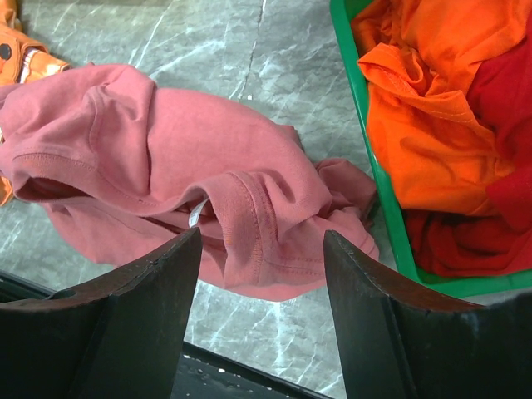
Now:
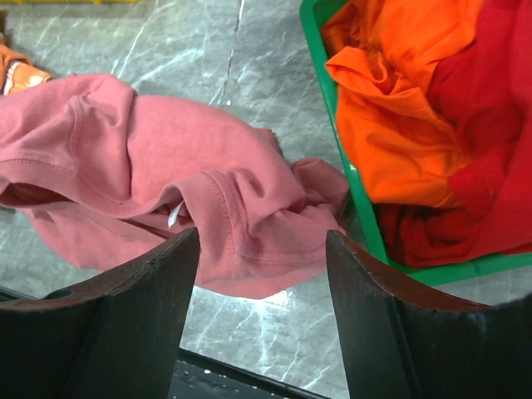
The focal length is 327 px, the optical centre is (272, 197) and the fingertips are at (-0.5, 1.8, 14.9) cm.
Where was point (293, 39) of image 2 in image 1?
[319, 32]
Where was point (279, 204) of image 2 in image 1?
[311, 210]
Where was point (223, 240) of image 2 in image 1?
[251, 245]
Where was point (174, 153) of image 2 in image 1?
[196, 150]
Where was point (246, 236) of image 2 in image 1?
[274, 242]
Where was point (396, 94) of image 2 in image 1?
[434, 96]
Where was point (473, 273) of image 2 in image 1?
[506, 287]
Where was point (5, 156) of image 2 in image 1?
[25, 150]
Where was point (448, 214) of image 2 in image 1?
[481, 223]
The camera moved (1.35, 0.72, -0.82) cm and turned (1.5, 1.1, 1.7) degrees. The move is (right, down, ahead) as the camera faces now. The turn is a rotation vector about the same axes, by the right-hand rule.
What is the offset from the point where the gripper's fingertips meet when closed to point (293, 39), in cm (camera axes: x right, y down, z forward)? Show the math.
Same point in image 1: (319, 32)
Lens distortion: small
Corrected for the turn = (319, 32) rotated by (-1.5, -1.1, -1.7) degrees = (307, 42)
Parallax in x = 307 - 293 = 14 px
Pixels from centre = 307 - 272 = 35 px
Depth = (focal length * move right - pixels from centre * move ahead) / parallax = (327 * 1.35 - 35 * (-0.82)) / 14 = (441.45 - (-28.7)) / 14 = 470.15 / 14 = 33.6 cm
Right of the camera: about 2.2 cm
Down from the camera: about -16.4 cm
Offset = (right, down, depth) - fingertips = (2.2, -16.4, 33.6) - (-0.5, 1.8, 14.9) = (2.7, -18.2, 18.7) cm
If I closed now, would that point be between the fingertips? no
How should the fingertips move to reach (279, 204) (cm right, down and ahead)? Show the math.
Same point in image 1: (311, 210)
Lens distortion: small
Corrected for the turn = (311, 210) rotated by (-1.5, -1.1, -1.7) degrees = (305, 217)
Parallax in x = 305 - 279 = 26 px
Pixels from centre = 305 - 272 = 33 px
Depth = (focal length * move right - pixels from centre * move ahead) / parallax = (327 * 1.35 - 33 * (-0.82)) / 26 = (441.45 - (-27.06)) / 26 = 468.51 / 26 = 18.0 cm
Right of the camera = (x - centre x) * depth / focal length = (279 - 272) * 18.0 / 327 = 0.4 cm
Down from the camera = (y - centre y) * depth / focal length = (204 - 197) * 18.0 / 327 = 0.4 cm
Offset = (right, down, depth) - fingertips = (0.4, 0.4, 18.0) - (-0.5, 1.8, 14.9) = (0.9, -1.4, 3.1) cm
If I closed now, would that point be between the fingertips? no
